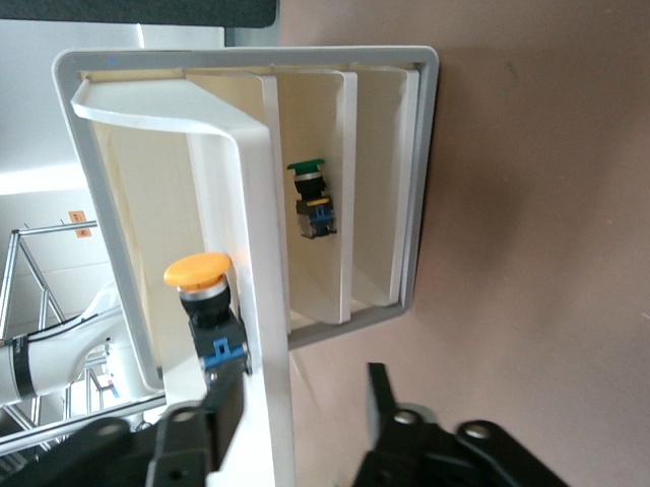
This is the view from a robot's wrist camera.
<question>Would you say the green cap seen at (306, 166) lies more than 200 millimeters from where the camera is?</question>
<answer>yep</answer>
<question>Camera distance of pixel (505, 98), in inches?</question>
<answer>11.5 inches</answer>
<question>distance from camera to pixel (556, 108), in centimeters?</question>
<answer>25.8 centimeters</answer>
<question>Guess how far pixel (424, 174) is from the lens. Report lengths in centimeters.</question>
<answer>38.5 centimeters</answer>
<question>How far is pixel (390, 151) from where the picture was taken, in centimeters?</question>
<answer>39.3 centimeters</answer>
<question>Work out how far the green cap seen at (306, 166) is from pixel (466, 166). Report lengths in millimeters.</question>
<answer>149 millimeters</answer>
